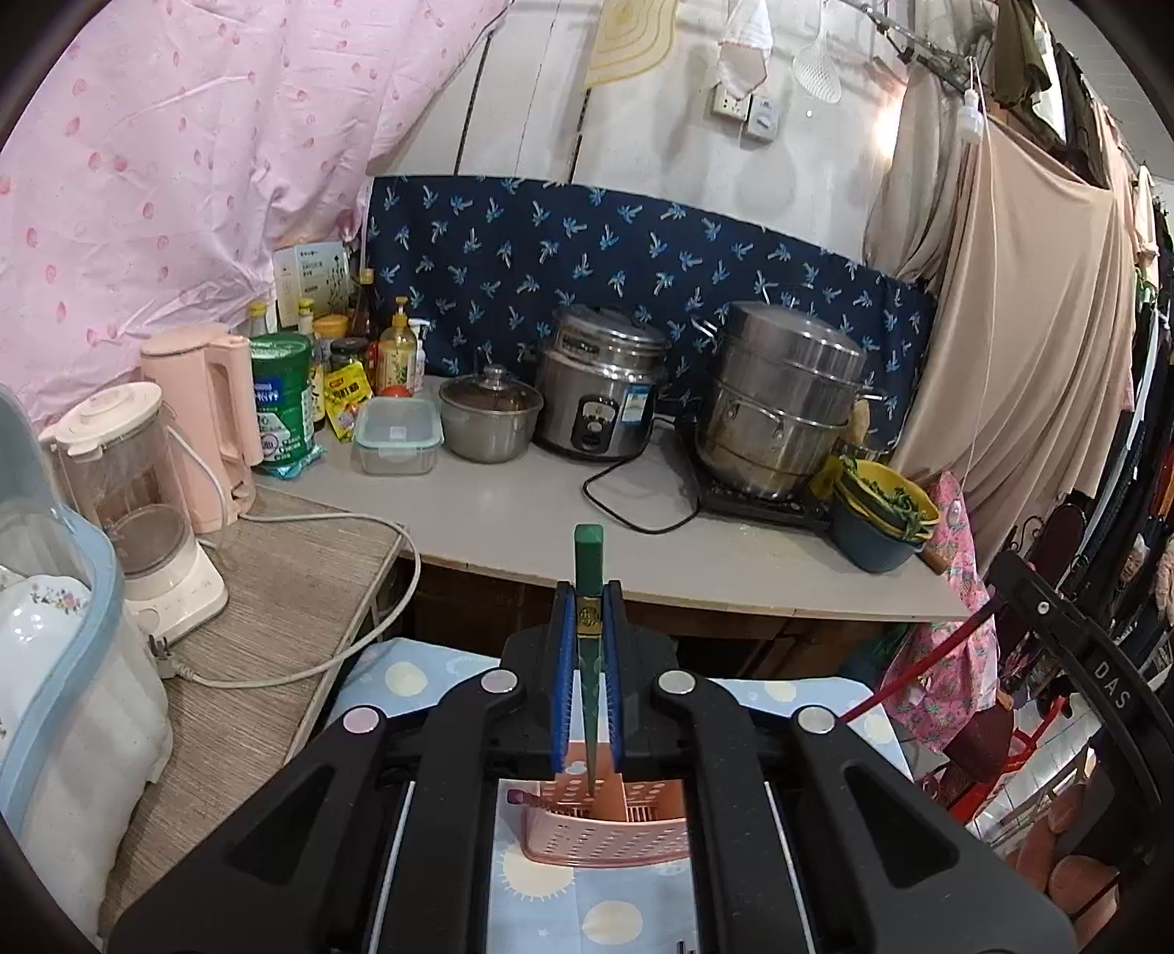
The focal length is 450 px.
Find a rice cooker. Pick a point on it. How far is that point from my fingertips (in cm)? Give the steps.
Where the fingertips would meet: pixel (588, 593), depth ≈ 13.1 cm
Rice cooker: pixel (601, 369), depth ≈ 76.0 cm
Ahead = object depth − fingertip depth = 76.0 − 13.1 = 62.9 cm
Right of the fingertips ≈ 2.1 cm
Down from the fingertips ≈ -21.7 cm
Straight-line distance = √(ahead² + right² + down²) = √(62.9² + 2.1² + (-21.7)²) = 66.6 cm
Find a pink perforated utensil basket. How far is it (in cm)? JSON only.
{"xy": [650, 833], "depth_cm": 23.7}
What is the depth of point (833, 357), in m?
0.633
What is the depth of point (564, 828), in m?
0.233
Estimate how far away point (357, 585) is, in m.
0.443
